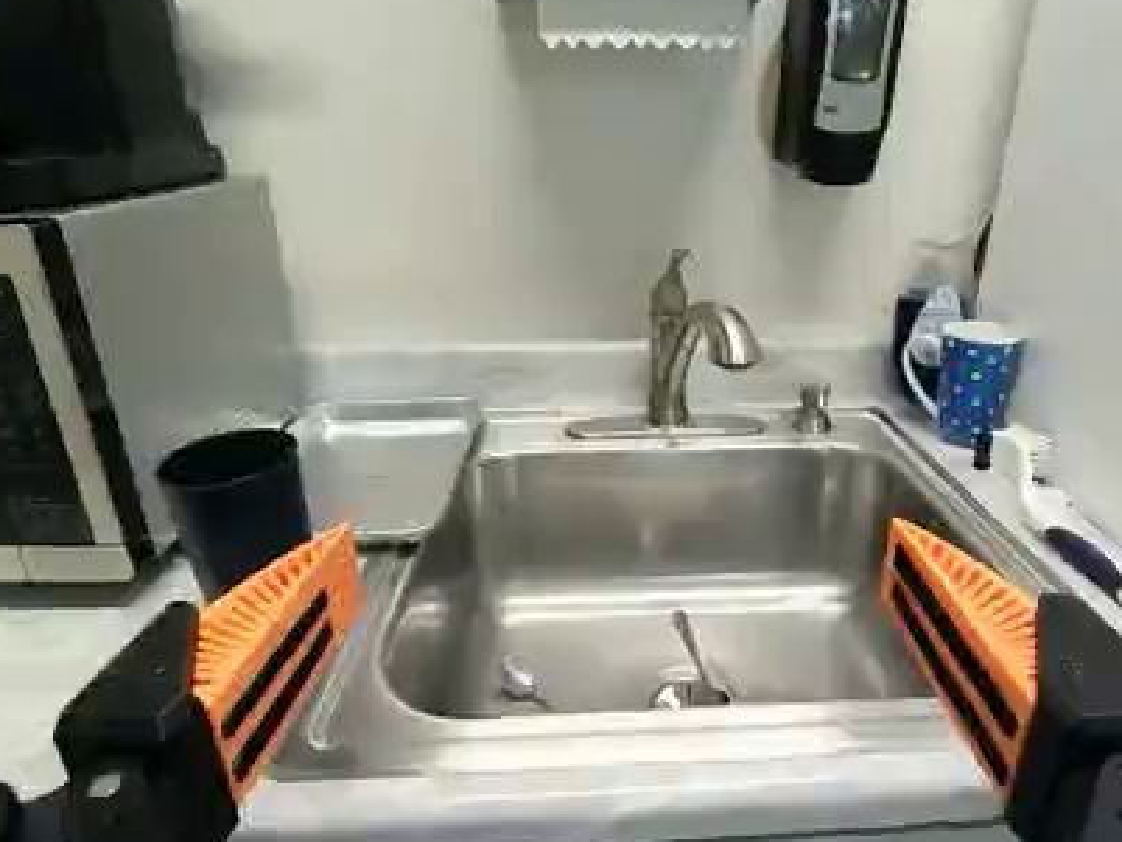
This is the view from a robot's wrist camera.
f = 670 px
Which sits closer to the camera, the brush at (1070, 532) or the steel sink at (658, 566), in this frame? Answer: the brush
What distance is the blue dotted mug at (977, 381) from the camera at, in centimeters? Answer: ~80.6 cm
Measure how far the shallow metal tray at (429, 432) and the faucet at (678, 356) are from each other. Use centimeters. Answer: ~33.9 cm
